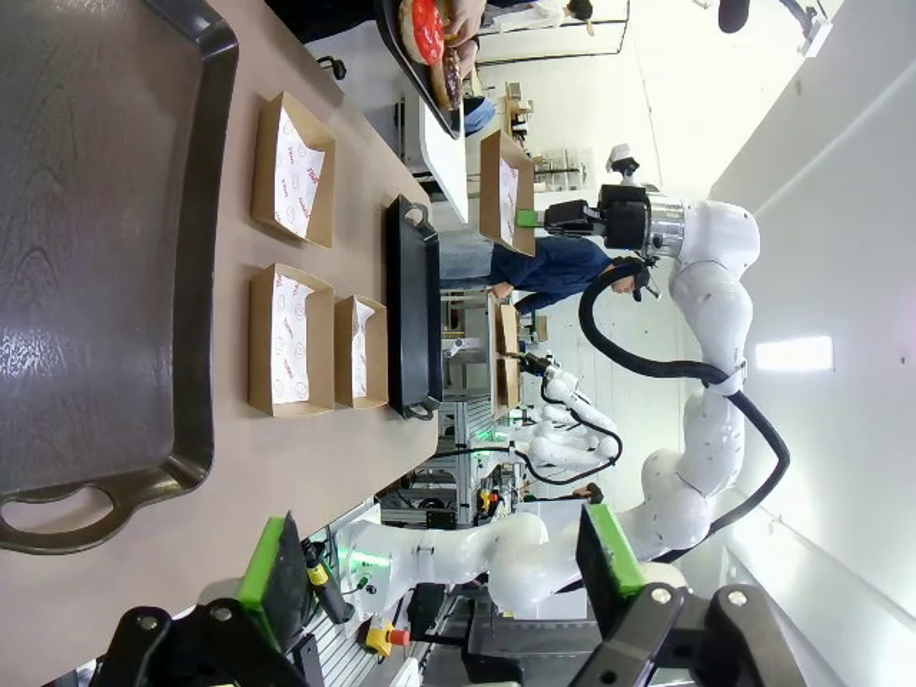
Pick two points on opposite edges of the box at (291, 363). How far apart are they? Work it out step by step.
Real size ~ 15.8 cm
Opposite edges: (291, 268), (291, 417)
Size in the image = 417 - 268 = 149 px
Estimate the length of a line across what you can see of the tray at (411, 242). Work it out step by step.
Real size ~ 40.2 cm
Opposite edges: (411, 203), (416, 416)
Size in the image = sqrt((416 - 411)**2 + (416 - 203)**2) = 213 px
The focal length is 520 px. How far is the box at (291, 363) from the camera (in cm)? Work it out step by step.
Distance = focal length * real size / size in the image = 520 * 15.8 / 149 = 55.1 cm
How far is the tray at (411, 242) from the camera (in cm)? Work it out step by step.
Distance = focal length * real size / size in the image = 520 * 40.2 / 213 = 98.1 cm
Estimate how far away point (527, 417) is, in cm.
312.9
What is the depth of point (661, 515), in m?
0.780
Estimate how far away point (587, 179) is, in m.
4.620
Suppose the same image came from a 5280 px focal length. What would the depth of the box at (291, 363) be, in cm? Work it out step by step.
Distance = focal length * real size / size in the image = 5280 * 15.8 / 149 = 559.9 cm
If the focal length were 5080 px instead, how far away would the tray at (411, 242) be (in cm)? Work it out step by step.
Distance = focal length * real size / size in the image = 5080 * 40.2 / 213 = 958.8 cm
